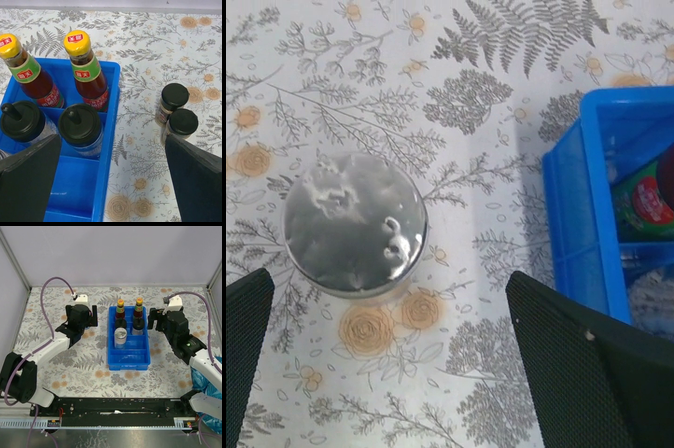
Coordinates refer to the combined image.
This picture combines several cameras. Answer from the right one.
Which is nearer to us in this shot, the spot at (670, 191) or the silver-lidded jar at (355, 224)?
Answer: the silver-lidded jar at (355, 224)
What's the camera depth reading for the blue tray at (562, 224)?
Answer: approximately 293mm
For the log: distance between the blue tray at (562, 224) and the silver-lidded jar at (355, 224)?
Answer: approximately 183mm
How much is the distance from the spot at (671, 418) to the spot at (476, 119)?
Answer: approximately 291mm
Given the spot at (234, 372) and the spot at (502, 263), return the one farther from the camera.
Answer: the spot at (502, 263)
